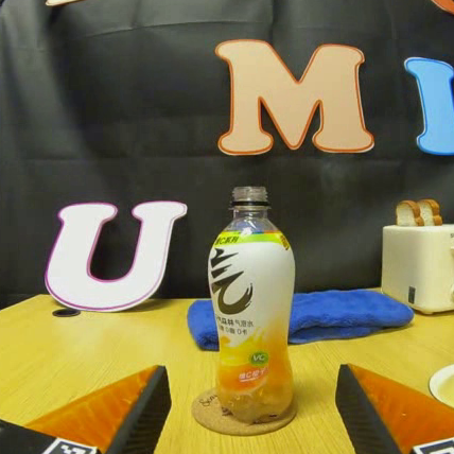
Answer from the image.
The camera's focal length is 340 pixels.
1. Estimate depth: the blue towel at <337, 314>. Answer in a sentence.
It's 43.7 cm away.
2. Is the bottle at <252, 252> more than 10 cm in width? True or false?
False.
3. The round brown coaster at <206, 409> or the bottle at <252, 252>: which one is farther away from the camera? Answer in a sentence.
The round brown coaster is farther.
